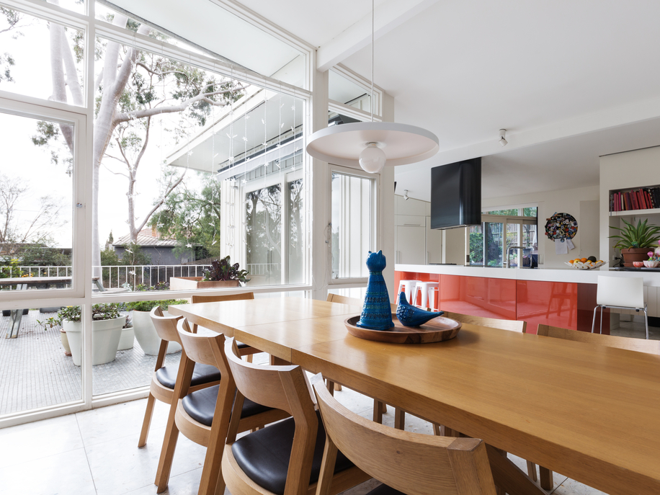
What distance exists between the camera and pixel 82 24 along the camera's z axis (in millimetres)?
2481

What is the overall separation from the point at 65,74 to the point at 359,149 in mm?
2096

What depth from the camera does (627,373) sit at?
970 millimetres

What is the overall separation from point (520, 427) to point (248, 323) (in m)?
1.30

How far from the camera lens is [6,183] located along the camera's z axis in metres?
2.31

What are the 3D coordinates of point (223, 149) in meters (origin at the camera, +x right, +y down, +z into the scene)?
(-0.92, -0.84, 3.17)

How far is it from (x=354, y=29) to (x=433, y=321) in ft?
9.08

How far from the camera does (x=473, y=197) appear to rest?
18.8 ft

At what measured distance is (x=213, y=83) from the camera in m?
3.15

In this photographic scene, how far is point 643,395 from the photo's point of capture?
0.81m

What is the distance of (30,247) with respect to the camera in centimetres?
235

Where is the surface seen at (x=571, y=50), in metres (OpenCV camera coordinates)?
(2.19, -1.79, 3.25)

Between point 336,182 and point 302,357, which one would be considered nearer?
point 302,357

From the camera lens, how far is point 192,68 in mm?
3033

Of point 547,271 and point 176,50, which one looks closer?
point 176,50

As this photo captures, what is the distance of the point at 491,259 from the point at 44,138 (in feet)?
29.4

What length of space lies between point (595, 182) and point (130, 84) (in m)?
8.13

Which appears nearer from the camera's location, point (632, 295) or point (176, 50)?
point (176, 50)

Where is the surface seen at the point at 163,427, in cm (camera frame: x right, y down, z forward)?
(-101, 109, 225)

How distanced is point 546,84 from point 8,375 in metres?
5.22

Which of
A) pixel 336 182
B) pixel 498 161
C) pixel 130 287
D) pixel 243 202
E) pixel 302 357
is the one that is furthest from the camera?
pixel 498 161

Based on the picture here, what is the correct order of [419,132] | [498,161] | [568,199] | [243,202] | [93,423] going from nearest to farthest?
1. [419,132]
2. [93,423]
3. [243,202]
4. [498,161]
5. [568,199]

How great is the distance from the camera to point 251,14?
319cm
